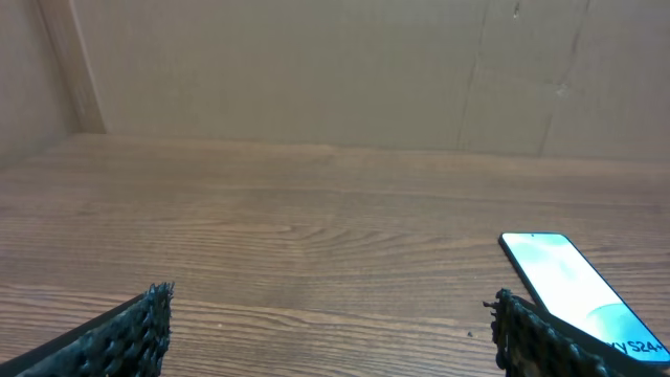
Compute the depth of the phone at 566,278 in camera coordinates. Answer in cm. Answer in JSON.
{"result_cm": 32.8}
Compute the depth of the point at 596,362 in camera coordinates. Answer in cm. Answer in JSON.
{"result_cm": 6.1}
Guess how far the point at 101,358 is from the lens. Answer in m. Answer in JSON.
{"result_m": 0.070}
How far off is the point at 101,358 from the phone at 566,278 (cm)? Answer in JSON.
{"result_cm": 37.9}
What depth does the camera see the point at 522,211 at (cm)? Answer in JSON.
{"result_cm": 44.4}
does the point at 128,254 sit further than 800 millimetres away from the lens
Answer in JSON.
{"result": false}
